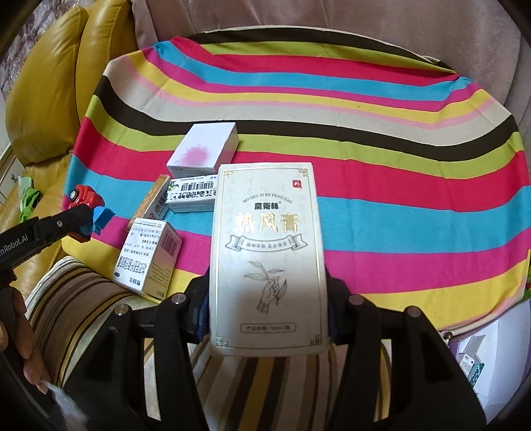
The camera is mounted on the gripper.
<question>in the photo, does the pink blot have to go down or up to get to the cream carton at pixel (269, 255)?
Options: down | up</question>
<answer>down</answer>
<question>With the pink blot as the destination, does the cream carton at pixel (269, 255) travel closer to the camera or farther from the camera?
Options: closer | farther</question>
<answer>farther</answer>
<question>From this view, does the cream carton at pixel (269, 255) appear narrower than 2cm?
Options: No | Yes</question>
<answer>No</answer>
